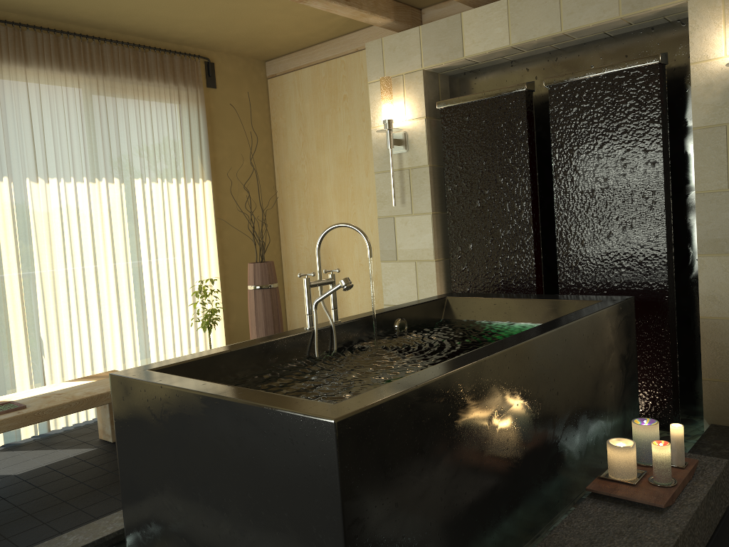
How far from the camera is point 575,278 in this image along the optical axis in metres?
3.54

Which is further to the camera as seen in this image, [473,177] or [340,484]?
[473,177]

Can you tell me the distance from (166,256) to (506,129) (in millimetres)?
2610

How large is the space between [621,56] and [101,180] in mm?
3377

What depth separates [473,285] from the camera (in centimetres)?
398

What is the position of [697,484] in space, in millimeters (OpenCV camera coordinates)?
(1170, 776, 2220)

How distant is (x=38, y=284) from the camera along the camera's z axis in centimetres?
400

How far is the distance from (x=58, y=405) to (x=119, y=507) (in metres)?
0.67

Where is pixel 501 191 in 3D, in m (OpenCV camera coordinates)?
(0.82, -0.44, 3.79)

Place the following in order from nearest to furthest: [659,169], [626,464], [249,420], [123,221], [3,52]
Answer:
1. [249,420]
2. [626,464]
3. [659,169]
4. [3,52]
5. [123,221]

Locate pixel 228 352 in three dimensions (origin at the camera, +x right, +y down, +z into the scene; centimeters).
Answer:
(-52, 34, 243)

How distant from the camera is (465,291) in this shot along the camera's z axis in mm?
4019

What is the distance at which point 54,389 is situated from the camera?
11.5 feet

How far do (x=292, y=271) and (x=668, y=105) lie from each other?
3.22m

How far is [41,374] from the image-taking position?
3.99m

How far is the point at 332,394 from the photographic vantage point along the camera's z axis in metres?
2.12

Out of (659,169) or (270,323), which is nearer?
(659,169)

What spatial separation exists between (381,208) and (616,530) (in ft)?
9.18

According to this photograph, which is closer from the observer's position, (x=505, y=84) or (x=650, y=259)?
(x=650, y=259)

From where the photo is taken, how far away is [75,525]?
2707 mm

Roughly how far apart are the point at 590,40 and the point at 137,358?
142 inches

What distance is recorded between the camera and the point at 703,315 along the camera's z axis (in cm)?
312

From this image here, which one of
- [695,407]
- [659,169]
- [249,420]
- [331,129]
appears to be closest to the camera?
[249,420]
